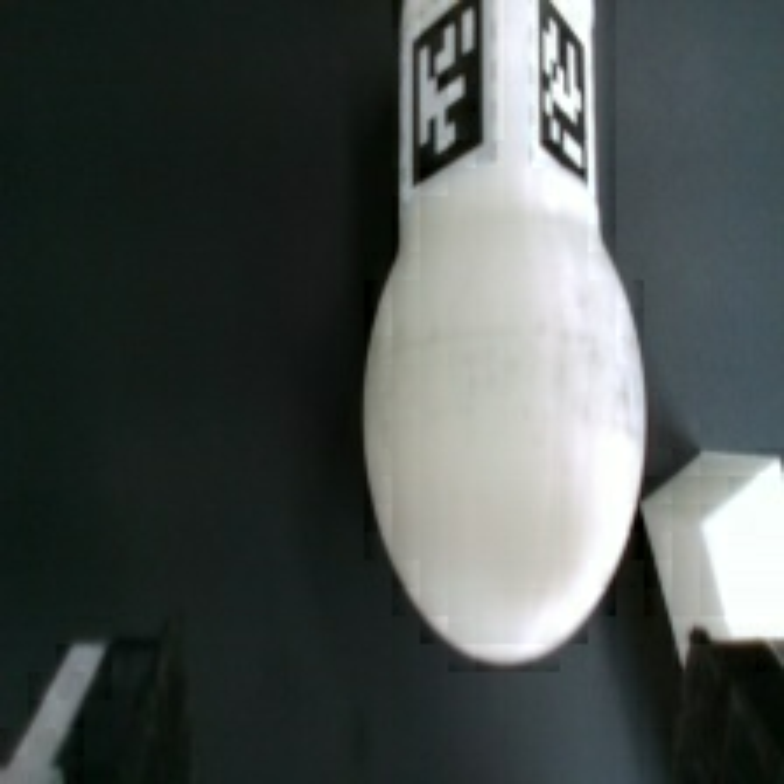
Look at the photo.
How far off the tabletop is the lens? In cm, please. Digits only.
15.5
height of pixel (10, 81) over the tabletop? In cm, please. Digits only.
0.0
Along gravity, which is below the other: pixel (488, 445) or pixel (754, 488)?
pixel (754, 488)
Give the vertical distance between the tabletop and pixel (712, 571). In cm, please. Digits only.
2.9
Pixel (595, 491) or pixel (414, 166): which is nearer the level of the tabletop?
pixel (414, 166)
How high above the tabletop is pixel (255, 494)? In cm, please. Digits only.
0.0
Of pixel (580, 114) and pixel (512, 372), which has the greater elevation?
pixel (512, 372)
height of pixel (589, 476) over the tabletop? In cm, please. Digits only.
5.5
